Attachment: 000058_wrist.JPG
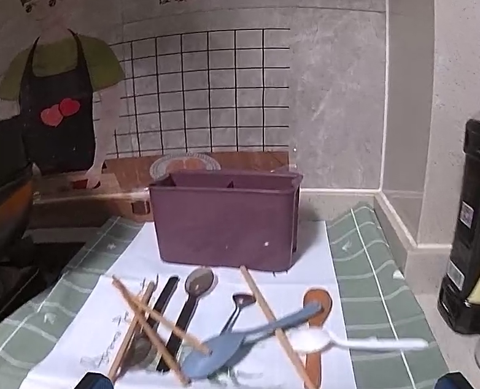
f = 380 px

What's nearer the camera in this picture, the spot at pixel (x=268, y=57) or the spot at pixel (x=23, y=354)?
The spot at pixel (x=23, y=354)
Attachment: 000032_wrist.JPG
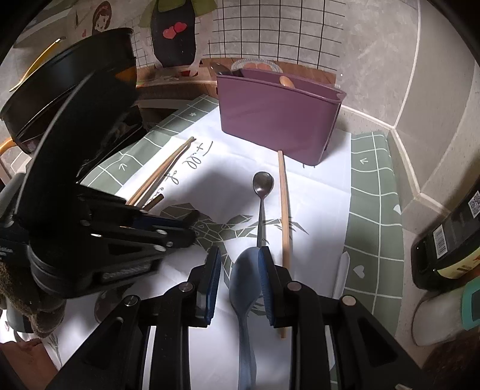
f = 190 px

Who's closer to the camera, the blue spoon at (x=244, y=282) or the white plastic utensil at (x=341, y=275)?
The blue spoon
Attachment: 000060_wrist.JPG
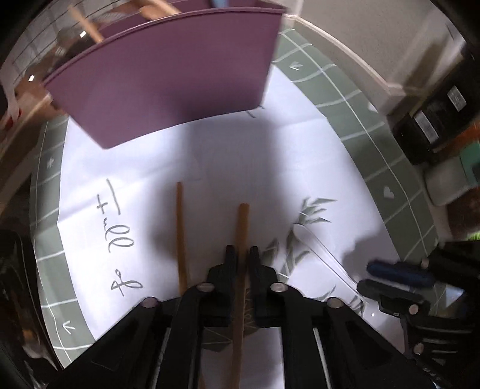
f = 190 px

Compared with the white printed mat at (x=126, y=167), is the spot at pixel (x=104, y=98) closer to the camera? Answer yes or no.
Yes
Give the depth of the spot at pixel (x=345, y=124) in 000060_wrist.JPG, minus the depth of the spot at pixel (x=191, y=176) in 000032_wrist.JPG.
-76 millimeters
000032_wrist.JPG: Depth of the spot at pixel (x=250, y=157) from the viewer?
267 millimeters
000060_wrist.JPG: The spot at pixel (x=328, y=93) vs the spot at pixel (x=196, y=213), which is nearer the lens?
The spot at pixel (x=196, y=213)
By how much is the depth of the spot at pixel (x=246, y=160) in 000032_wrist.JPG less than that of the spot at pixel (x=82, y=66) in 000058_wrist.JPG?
315 millimeters
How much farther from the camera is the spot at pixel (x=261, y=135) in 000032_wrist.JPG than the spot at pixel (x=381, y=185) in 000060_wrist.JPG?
119 millimeters
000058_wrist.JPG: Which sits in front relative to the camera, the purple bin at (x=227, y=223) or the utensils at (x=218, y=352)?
The utensils
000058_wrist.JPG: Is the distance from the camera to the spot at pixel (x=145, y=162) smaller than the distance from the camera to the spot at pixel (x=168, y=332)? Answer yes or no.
No
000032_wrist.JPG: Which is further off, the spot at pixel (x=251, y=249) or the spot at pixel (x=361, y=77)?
The spot at pixel (x=361, y=77)
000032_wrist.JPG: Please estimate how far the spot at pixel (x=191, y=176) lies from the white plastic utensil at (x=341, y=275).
220 millimeters
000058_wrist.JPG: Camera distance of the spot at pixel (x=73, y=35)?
560 millimeters
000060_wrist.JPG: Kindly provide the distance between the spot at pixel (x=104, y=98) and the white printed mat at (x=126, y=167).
68 millimeters
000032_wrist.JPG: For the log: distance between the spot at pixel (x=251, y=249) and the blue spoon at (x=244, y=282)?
31 millimeters
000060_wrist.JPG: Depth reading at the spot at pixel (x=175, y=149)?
149 millimeters
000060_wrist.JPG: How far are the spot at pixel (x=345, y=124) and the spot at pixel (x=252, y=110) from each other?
106 millimeters
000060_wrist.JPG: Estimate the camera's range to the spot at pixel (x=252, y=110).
166 millimeters
